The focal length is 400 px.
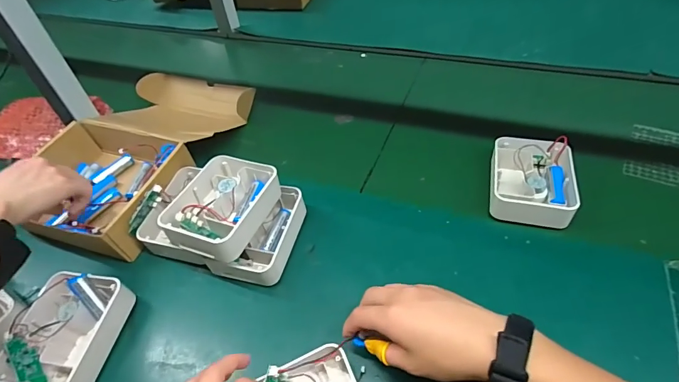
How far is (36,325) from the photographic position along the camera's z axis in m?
0.455

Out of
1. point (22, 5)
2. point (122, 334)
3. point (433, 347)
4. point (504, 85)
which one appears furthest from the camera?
point (504, 85)

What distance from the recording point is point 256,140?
692mm

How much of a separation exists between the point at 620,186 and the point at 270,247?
47.2cm

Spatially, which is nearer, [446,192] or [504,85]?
[446,192]

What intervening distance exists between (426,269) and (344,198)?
15.8 centimetres

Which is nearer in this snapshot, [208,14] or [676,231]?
[676,231]

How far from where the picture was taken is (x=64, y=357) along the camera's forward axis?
0.452 metres

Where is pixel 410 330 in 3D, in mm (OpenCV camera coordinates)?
(60, 117, 333)

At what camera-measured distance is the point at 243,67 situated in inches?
39.39

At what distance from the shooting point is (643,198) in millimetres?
523

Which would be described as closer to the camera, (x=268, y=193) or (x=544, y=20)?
(x=268, y=193)

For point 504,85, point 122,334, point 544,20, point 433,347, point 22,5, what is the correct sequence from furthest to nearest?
point 544,20 > point 504,85 > point 22,5 > point 122,334 > point 433,347

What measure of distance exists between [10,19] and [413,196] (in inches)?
23.04

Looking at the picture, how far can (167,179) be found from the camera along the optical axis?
1.810 feet

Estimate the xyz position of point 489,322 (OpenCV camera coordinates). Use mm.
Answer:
(122, 107, 323)

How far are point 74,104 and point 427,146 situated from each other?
56.2 centimetres

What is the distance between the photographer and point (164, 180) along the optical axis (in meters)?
0.545

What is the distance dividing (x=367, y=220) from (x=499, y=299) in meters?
0.185

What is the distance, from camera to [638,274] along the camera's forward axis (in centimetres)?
44.9

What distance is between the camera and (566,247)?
49.2 centimetres

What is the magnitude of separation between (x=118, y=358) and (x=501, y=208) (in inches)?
19.46

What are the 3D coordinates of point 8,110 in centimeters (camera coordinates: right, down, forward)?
(-60.8, -14.7, 73.1)
